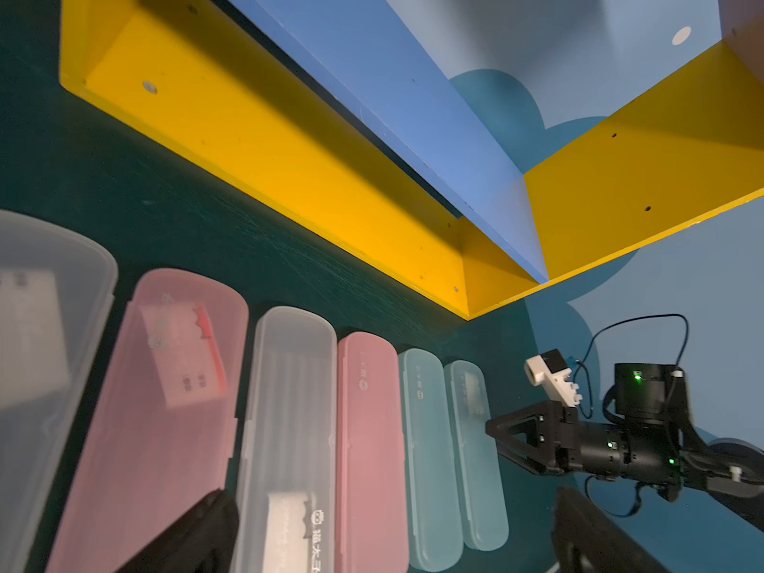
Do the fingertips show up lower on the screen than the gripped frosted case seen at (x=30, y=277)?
yes
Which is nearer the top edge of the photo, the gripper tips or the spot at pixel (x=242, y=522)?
the gripper tips
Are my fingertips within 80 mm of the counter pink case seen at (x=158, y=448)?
no
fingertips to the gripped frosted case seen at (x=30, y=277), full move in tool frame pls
208 mm to the left / 22 mm up / 110 mm forward
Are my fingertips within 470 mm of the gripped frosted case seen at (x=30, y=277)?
yes
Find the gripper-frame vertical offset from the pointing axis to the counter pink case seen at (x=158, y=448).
72 mm down
